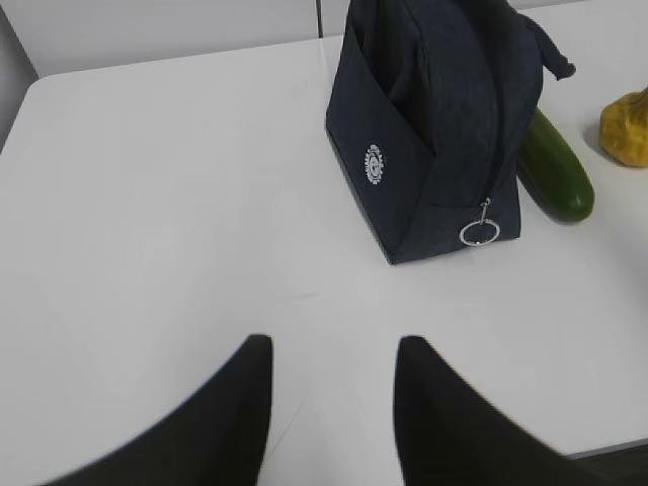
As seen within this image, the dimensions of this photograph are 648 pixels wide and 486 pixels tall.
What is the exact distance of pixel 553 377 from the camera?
358 mm

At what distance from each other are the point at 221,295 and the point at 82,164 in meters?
0.255

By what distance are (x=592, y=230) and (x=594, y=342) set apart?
11.2 centimetres

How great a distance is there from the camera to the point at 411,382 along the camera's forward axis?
100mm

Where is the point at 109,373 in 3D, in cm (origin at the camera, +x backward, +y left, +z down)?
(-38.7, 16.5, 11.3)

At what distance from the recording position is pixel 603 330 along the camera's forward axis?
0.377 metres

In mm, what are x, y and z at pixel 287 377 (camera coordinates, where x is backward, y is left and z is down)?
(-373, 28, 113)

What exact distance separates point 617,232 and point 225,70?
490 mm

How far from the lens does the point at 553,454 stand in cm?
7.2

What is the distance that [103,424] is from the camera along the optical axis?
36.1 cm

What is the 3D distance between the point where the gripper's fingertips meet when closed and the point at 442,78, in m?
0.248

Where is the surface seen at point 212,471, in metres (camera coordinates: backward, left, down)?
(-0.064, 0.014, 0.031)

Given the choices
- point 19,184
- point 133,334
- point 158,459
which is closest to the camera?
point 158,459

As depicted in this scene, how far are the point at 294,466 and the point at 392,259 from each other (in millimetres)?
177

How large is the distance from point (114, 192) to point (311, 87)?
26.2 cm

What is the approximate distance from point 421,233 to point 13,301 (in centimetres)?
35.7

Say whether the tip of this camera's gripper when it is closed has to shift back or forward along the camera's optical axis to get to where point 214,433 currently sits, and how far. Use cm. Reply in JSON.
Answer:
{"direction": "back", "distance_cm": 4.7}

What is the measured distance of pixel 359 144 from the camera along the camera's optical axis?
17.93 inches

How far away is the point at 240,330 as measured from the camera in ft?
1.318

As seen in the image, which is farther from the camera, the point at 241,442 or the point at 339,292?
the point at 339,292

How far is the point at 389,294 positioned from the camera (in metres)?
0.413

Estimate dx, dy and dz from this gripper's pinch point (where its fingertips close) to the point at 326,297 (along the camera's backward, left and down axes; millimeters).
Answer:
(-295, 0, 28)

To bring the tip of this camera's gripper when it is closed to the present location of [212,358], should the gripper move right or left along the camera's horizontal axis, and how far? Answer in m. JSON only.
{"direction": "left", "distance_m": 0.089}

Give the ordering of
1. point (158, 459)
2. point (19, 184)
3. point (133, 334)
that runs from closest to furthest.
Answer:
1. point (158, 459)
2. point (133, 334)
3. point (19, 184)

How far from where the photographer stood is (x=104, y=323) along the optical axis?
41.7cm

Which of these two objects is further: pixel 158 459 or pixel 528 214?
pixel 528 214

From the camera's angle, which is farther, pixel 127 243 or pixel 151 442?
pixel 127 243
